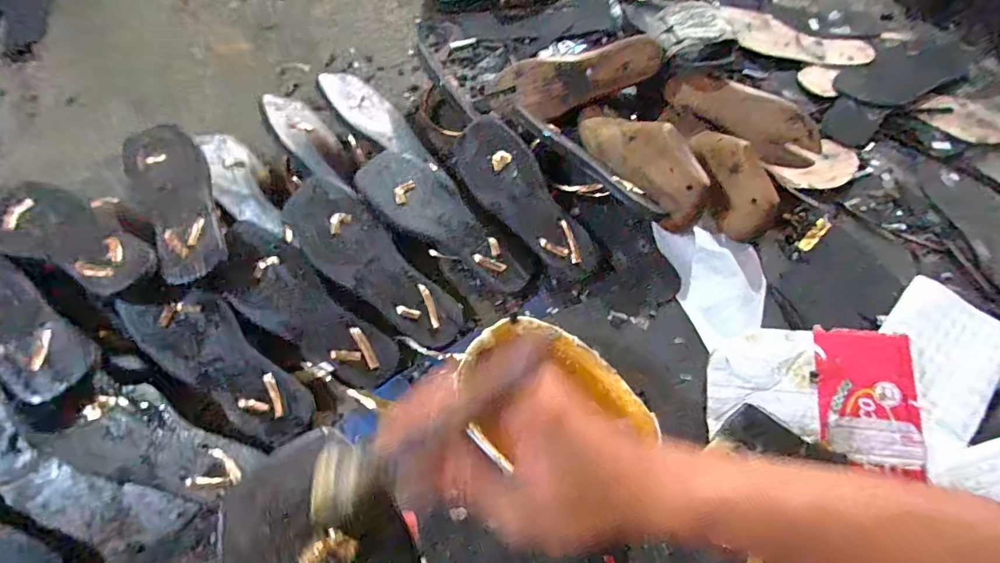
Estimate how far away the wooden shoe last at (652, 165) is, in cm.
59.2
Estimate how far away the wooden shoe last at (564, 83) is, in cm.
64.6
